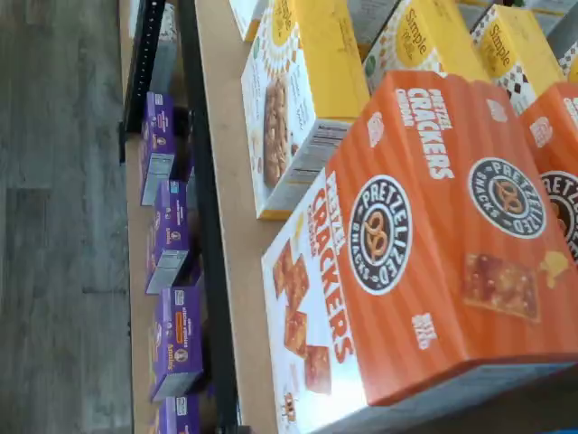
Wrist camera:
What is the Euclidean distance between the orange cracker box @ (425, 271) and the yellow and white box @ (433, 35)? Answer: A string stretched from the orange cracker box @ (425, 271) to the yellow and white box @ (433, 35) would measure 10.6 in.
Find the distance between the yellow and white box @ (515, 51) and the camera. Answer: The estimated depth of the yellow and white box @ (515, 51) from the camera is 18.2 in.
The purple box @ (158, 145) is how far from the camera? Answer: The purple box @ (158, 145) is at a depth of 38.9 in.
